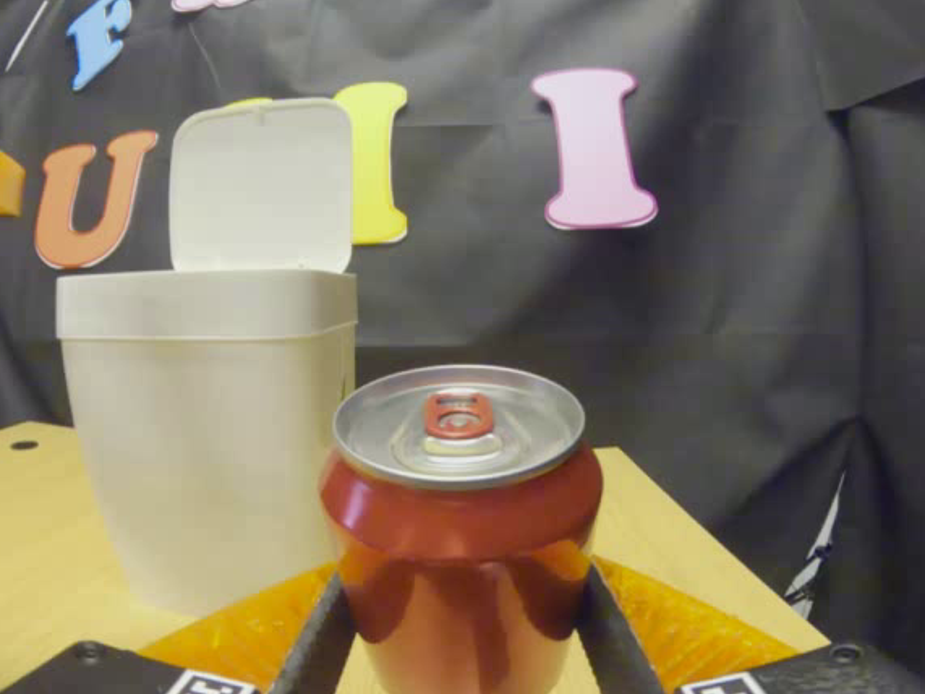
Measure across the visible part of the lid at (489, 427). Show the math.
Physical size ≈ 5.4 cm
Edges: (332, 427), (582, 427)
Apparent size = 582 - 332 = 250 px
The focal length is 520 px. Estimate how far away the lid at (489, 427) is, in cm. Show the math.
Distance = focal length × physical size / apparent size = 520 × 5.4 / 250 = 11.2 cm
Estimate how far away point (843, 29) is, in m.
0.531
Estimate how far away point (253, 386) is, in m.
0.286
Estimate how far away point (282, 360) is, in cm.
29.4
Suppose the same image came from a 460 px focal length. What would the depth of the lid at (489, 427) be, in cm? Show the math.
Distance = focal length × physical size / apparent size = 460 × 5.4 / 250 = 9.9 cm
